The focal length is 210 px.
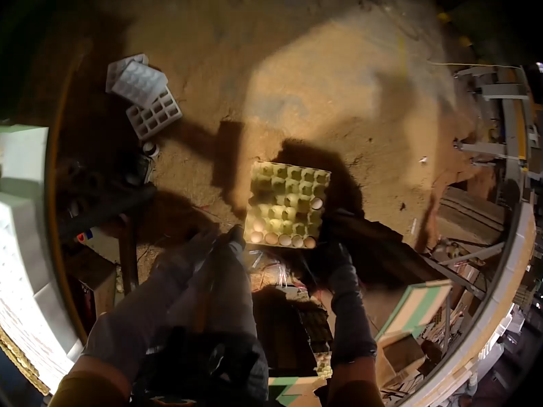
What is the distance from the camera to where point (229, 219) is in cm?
103.5

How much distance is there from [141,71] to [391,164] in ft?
4.696

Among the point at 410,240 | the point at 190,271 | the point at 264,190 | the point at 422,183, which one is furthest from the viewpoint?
the point at 410,240

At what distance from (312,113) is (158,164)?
82.9cm

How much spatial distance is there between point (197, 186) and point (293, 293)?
31.76 inches

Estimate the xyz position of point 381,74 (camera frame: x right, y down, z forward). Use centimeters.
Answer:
(69.2, -77.6, 96.1)

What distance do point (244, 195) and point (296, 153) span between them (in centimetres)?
33.0

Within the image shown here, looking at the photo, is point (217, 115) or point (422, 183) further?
point (422, 183)

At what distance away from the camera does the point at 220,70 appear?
0.894m

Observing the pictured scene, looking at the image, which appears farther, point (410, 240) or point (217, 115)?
point (410, 240)

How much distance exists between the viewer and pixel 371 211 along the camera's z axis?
1089 millimetres

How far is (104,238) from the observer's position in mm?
956

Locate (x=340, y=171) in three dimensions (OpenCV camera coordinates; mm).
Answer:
(361, -166, 1044)

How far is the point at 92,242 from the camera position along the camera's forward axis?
0.955 metres

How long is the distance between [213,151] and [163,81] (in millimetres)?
446

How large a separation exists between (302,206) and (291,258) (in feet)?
1.334

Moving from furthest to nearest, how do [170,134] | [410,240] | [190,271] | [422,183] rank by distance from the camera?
1. [410,240]
2. [422,183]
3. [170,134]
4. [190,271]

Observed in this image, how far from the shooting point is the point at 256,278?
1100 millimetres

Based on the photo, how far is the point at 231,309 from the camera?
22.63 inches

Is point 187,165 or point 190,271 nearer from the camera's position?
point 190,271

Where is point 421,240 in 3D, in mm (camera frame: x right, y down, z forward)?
(1111, 273, 1231)

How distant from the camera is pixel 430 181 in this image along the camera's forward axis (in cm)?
113.4

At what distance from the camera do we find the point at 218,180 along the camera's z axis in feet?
3.268
